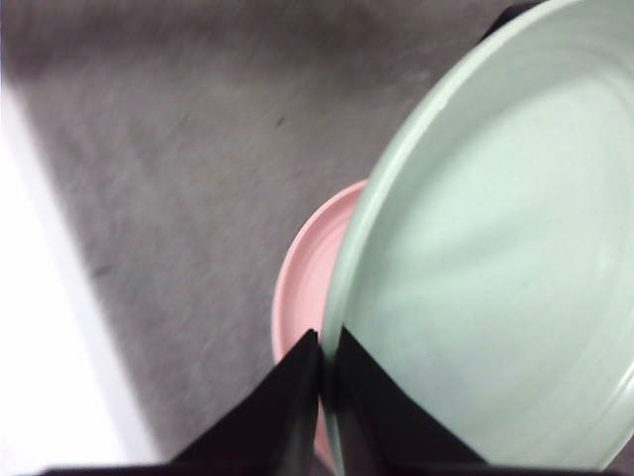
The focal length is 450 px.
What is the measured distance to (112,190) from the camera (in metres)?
0.28

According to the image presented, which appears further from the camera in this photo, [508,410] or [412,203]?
[508,410]

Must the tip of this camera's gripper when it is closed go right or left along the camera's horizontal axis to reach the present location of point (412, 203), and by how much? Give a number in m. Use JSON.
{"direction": "right", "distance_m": 0.026}

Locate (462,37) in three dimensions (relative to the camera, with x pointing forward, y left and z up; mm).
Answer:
(403, -123, 179)

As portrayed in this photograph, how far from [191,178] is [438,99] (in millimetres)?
224

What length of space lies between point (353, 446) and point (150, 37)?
326 millimetres

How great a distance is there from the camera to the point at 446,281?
0.16 m

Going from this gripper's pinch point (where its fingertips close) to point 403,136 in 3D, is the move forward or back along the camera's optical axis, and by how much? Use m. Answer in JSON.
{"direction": "back", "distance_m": 0.019}

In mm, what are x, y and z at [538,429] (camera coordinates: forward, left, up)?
(199, -95, -86)

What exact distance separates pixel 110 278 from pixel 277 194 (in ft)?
0.38

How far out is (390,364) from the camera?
15.5 cm

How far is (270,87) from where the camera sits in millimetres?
335

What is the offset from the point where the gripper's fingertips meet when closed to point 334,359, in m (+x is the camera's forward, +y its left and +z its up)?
(-0.017, -0.001, 0.001)

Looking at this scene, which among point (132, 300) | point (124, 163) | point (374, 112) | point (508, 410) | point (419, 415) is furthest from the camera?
point (374, 112)

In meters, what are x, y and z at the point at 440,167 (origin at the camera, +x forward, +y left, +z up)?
(0.136, -0.035, 0.021)

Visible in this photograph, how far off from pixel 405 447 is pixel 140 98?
11.88 inches

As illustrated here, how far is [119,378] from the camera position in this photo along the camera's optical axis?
0.25 m

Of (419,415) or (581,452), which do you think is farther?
(581,452)

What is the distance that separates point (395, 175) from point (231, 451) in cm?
6.6

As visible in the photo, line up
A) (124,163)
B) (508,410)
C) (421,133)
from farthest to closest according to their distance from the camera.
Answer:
1. (124,163)
2. (508,410)
3. (421,133)

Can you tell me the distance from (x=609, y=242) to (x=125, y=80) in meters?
0.30

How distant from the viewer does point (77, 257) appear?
0.27 metres

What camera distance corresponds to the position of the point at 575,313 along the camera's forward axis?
199 mm

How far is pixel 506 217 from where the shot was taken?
160 mm

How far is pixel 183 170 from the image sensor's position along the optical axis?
29.8cm

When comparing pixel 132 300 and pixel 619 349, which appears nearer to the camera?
pixel 619 349

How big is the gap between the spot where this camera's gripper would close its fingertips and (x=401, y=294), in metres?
0.04
